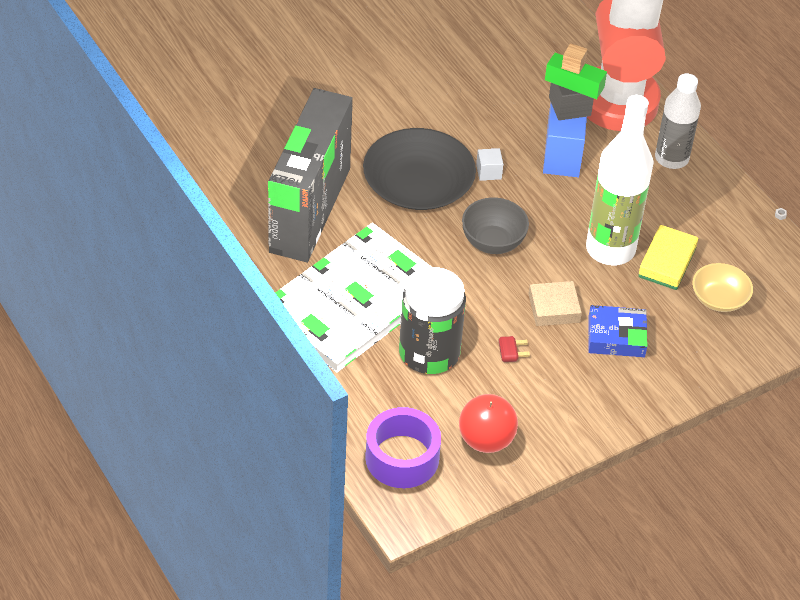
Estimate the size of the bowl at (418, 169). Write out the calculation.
True size ≈ 17.2 cm
Edges: (363, 169), (475, 169)
Apparent size = 475 - 363 = 112 px
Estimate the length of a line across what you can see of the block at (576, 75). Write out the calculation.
True size ≈ 9.2 cm
Edges: (547, 65), (604, 86)
Apparent size = sqrt((604 - 547)^2 + (86 - 65)^2) = 61 px
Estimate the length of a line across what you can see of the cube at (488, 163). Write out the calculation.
True size ≈ 4.6 cm
Edges: (488, 149), (490, 179)
Apparent size = sqrt((490 - 488)^2 + (179 - 149)^2) = 30 px
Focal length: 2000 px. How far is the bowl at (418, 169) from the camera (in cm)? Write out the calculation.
Distance = focal length * true size / apparent size = 2000 * 17.2 / 112 = 307.1 cm
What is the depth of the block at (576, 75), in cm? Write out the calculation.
Distance = focal length * true size / apparent size = 2000 * 9.2 / 61 = 301.6 cm
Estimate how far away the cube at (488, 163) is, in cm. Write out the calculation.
Distance = focal length * true size / apparent size = 2000 * 4.6 / 30 = 306.7 cm
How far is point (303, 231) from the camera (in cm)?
292.0
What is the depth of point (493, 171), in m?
3.08
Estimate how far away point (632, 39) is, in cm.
304.3
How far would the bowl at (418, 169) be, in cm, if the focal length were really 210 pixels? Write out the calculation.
Distance = focal length * true size / apparent size = 210 * 17.2 / 112 = 32.2 cm
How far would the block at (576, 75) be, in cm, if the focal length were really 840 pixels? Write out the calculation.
Distance = focal length * true size / apparent size = 840 * 9.2 / 61 = 126.7 cm
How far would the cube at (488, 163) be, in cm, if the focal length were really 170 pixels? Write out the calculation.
Distance = focal length * true size / apparent size = 170 * 4.6 / 30 = 26.1 cm
